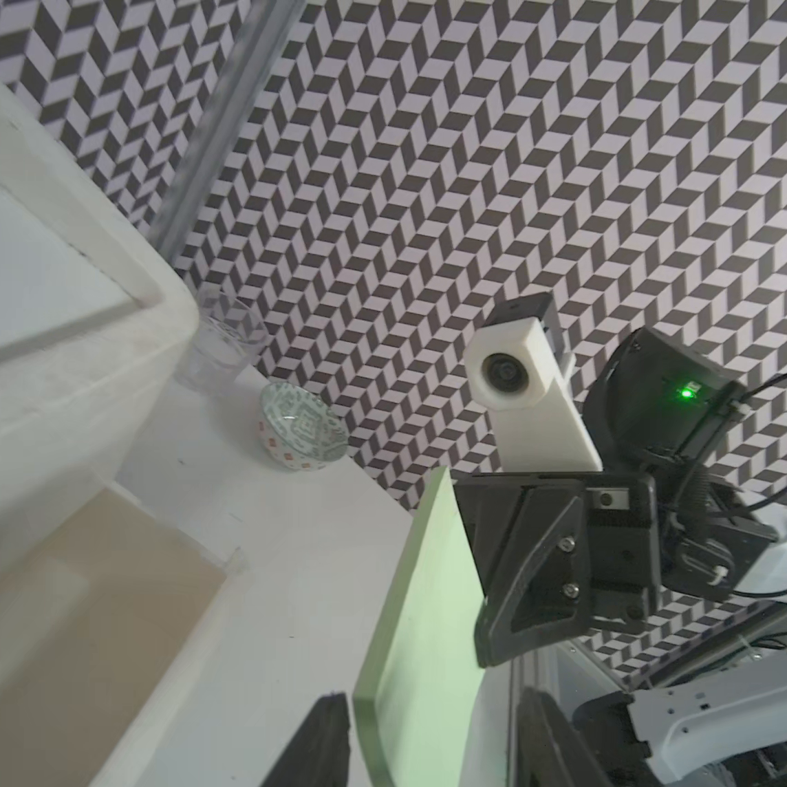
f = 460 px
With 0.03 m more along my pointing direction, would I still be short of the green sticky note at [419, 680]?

no

